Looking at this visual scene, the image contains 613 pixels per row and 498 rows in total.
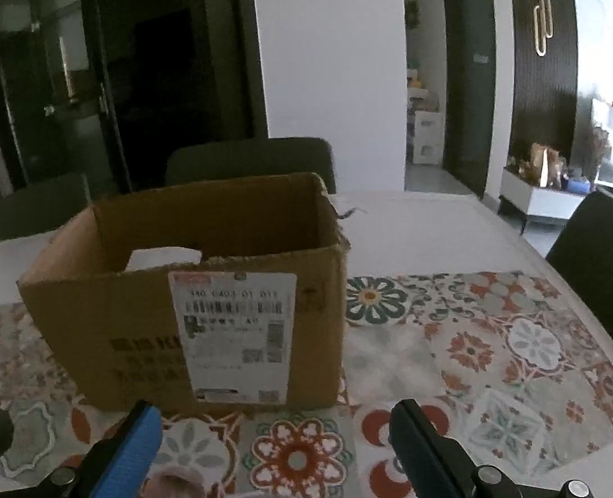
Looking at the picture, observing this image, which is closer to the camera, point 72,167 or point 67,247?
point 67,247

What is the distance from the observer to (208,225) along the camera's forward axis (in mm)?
329

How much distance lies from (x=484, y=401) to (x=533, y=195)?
2.227m

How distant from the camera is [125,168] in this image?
1.545 m

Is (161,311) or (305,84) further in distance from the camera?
(305,84)

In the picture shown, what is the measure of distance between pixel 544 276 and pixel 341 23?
1.240m

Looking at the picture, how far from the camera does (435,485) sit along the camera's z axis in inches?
2.77

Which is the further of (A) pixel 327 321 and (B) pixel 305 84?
(B) pixel 305 84

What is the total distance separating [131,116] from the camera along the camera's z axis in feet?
4.745

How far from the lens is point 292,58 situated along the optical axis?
1265mm

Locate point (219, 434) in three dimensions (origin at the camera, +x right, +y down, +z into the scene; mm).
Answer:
(-70, 150, 247)

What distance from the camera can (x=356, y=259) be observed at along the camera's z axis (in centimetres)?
47.7

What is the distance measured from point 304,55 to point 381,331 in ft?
4.169

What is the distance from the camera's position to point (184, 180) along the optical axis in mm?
710

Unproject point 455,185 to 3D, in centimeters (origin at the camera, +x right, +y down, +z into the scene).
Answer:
(142.8, -65.2, 308.4)

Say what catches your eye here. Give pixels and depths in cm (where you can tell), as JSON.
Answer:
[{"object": "pink ring", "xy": [175, 492]}, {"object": "cardboard box", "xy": [202, 327], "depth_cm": 21.0}]

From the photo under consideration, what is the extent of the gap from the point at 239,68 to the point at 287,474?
1.569m

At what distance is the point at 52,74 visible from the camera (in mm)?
1244
